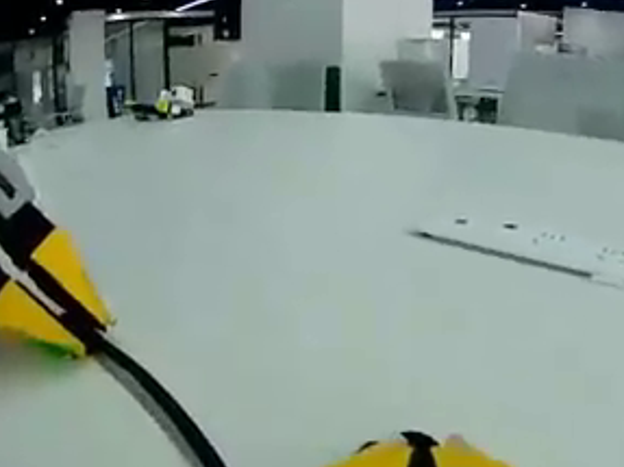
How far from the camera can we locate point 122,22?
676.4 centimetres

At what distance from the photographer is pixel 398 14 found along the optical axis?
2.96 metres

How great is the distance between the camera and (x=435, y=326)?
0.20 metres

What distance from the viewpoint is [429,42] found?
2379 mm

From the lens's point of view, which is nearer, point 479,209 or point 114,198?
point 479,209

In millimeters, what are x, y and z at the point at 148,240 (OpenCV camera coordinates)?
(-123, 5, 330)

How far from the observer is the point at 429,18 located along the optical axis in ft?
10.55

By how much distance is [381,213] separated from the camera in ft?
1.15

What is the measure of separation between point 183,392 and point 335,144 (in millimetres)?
560

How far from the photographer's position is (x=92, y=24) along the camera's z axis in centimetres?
649.0

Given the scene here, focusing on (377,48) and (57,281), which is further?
(377,48)

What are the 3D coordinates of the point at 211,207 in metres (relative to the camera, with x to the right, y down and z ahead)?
(-0.088, -0.022, 0.397)

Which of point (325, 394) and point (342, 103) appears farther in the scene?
point (342, 103)

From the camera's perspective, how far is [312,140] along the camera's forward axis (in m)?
0.72

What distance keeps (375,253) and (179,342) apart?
0.13 metres

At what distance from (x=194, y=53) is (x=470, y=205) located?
293.21 inches

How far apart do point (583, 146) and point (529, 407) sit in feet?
2.04

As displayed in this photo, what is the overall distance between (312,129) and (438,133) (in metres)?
0.24

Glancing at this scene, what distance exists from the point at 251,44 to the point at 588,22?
13.167ft

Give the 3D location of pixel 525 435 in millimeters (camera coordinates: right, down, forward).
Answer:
(66, 67, 126)

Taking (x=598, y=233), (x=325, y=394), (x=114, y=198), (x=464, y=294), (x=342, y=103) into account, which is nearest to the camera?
(x=325, y=394)

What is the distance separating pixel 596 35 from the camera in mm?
4314

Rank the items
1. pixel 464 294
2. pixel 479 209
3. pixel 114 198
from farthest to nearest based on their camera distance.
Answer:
pixel 114 198 → pixel 479 209 → pixel 464 294
